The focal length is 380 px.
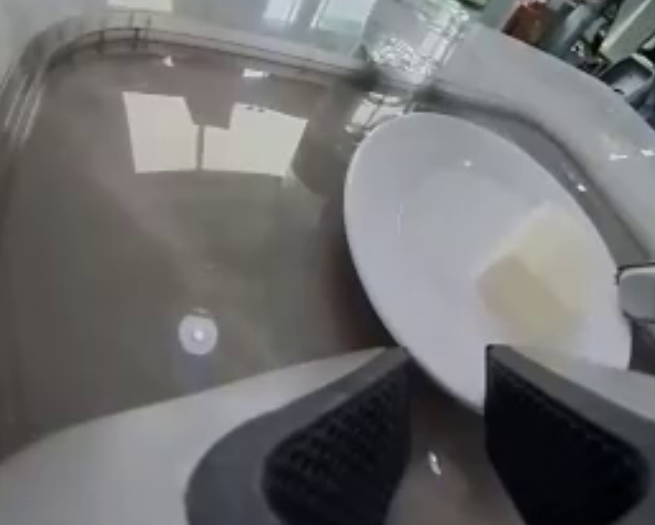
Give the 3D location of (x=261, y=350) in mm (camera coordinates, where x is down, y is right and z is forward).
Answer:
(25, -19, 117)

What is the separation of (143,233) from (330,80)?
0.132m

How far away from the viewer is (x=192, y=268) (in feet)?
0.397

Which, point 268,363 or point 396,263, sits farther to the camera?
point 396,263

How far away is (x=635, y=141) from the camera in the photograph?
42.1cm

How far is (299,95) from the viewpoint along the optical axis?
18.1 centimetres

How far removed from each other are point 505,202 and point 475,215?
27 mm

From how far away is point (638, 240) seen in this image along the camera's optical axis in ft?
0.785

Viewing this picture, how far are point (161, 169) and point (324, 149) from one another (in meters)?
0.069

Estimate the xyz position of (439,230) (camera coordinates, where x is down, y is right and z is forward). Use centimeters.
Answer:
(-1.2, 4.4, 14.9)

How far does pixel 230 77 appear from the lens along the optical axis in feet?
0.551

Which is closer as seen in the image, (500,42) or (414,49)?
(414,49)

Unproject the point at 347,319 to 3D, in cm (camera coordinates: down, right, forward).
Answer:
(1.9, 0.6, 13.2)

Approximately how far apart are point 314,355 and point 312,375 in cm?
2.2

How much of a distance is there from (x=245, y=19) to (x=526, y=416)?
23.0 cm

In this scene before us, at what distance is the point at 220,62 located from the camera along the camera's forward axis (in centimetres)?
17.0

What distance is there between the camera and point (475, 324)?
0.452 feet

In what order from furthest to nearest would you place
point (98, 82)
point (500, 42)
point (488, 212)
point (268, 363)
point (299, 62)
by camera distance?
1. point (500, 42)
2. point (299, 62)
3. point (488, 212)
4. point (98, 82)
5. point (268, 363)

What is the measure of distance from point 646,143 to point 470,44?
37.5 cm

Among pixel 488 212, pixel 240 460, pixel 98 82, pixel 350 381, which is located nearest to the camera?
pixel 240 460

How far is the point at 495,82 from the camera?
11.75 inches

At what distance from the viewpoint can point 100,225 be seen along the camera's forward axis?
4.54 inches

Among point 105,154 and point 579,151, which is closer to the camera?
point 105,154
